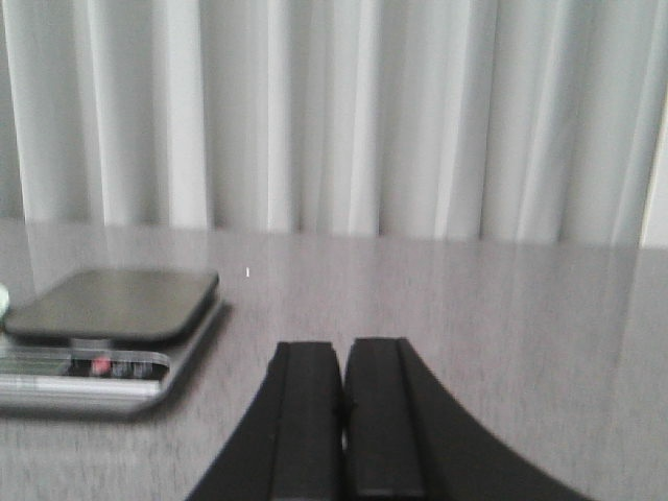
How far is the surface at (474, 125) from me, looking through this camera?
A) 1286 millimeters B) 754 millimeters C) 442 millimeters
B) 754 millimeters
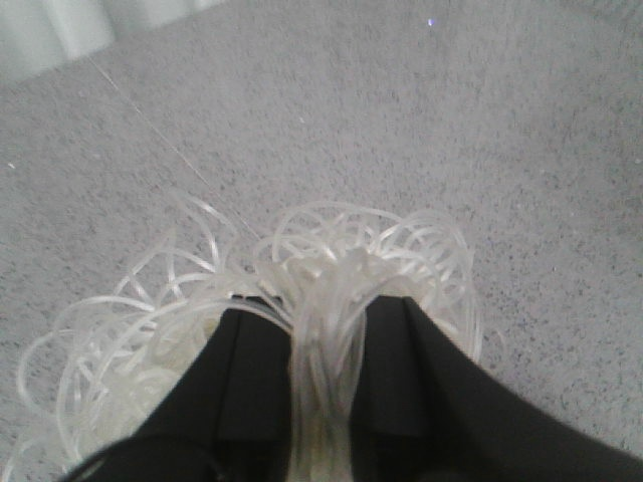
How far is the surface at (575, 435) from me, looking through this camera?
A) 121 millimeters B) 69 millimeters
B) 69 millimeters
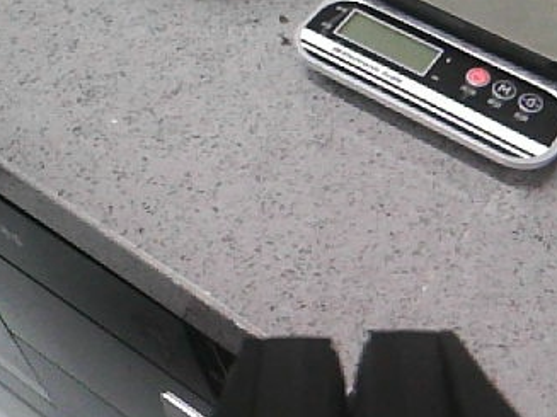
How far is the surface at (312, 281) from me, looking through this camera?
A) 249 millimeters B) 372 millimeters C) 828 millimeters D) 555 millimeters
B) 372 millimeters
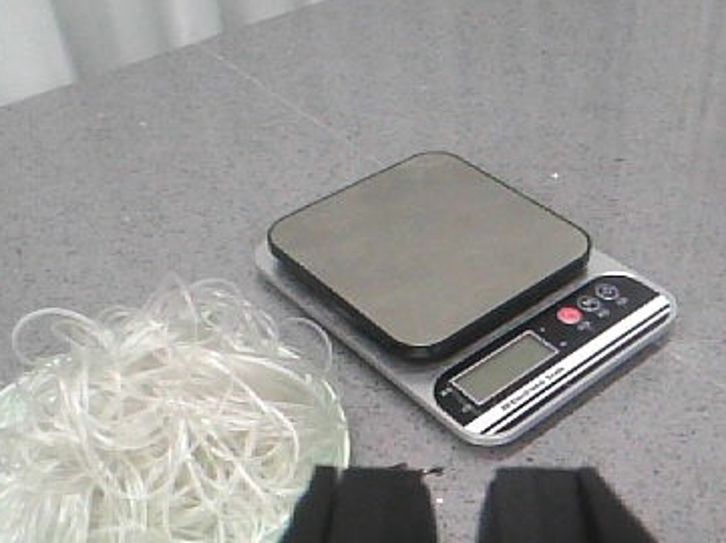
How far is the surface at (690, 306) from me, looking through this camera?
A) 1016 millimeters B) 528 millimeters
B) 528 millimeters
